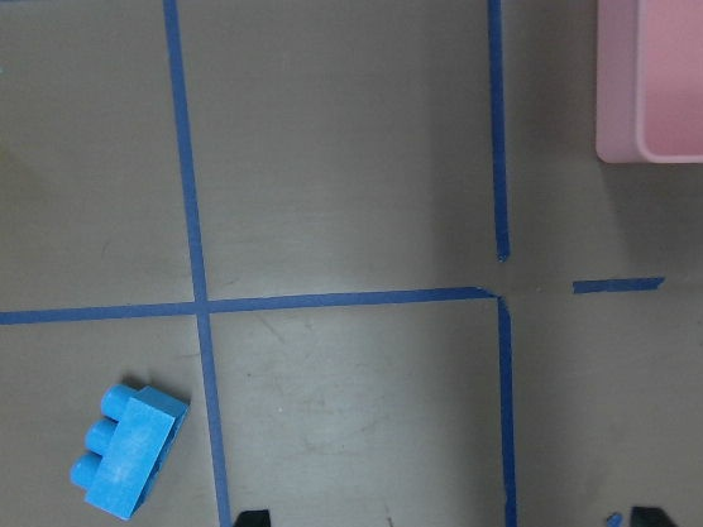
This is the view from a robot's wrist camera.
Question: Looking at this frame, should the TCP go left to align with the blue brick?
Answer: Yep.

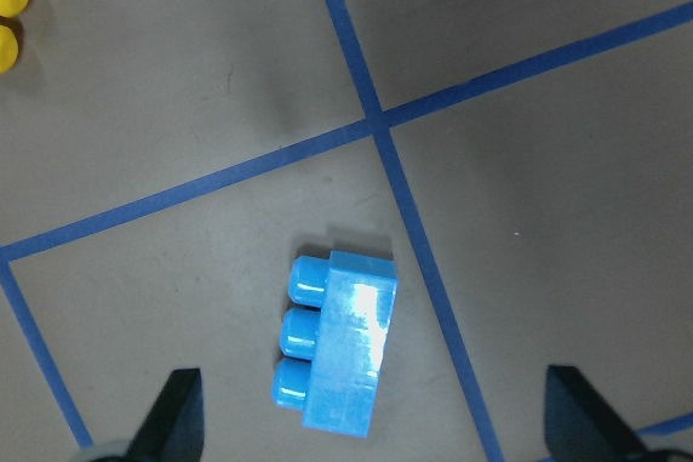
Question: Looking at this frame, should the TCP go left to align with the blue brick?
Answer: Yep.

